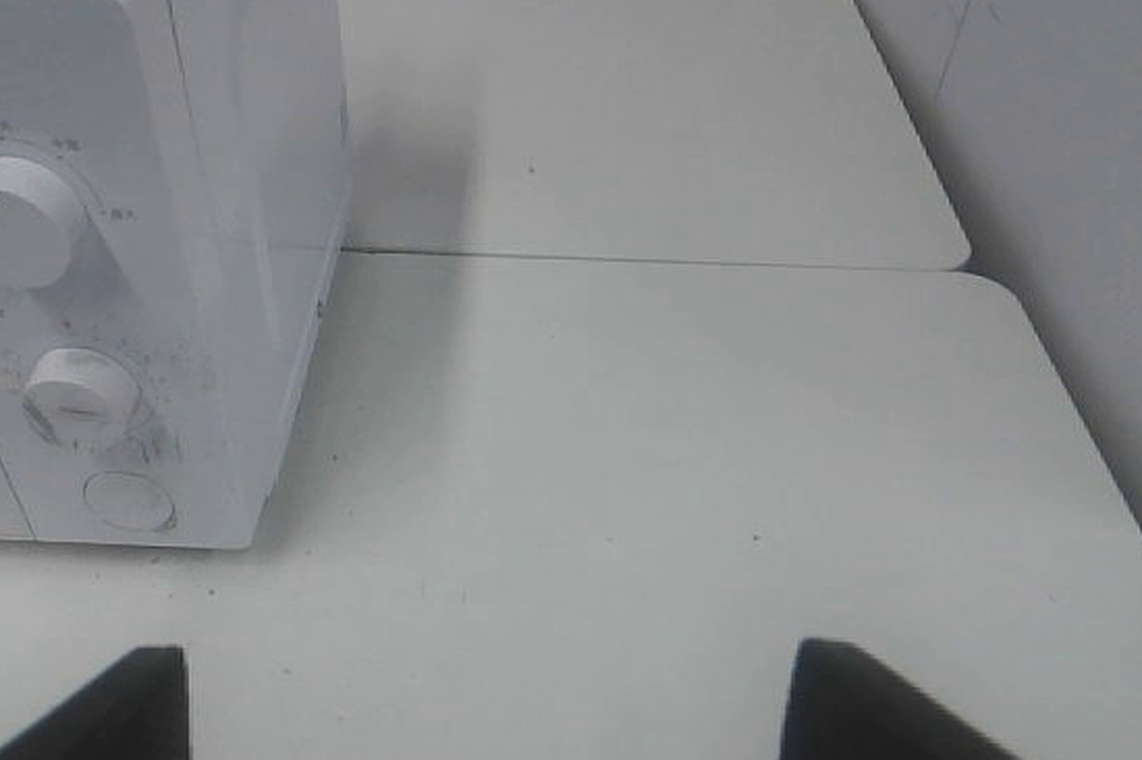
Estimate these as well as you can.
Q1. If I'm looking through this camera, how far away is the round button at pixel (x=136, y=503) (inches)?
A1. Looks like 16.6 inches.

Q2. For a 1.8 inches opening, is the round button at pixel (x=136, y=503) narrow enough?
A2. Yes.

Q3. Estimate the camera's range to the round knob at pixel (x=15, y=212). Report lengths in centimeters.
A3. About 30.6 centimeters.

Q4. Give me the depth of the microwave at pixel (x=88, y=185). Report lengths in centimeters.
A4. Depth: 31.7 centimeters.

